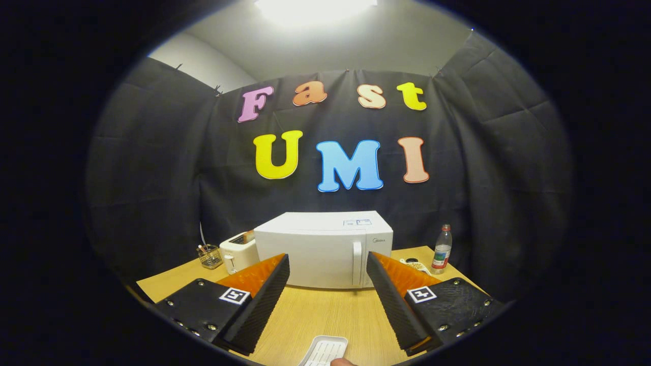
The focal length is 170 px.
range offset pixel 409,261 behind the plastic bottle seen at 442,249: 13.3 centimetres
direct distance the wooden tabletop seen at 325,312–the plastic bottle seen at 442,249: 41.9 centimetres
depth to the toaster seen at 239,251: 45.6 centimetres
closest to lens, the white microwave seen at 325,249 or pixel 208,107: the white microwave seen at 325,249
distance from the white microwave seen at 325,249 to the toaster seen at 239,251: 29.7 centimetres
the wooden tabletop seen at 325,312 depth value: 32.4 centimetres
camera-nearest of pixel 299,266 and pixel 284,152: pixel 299,266
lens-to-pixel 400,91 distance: 84.6 centimetres
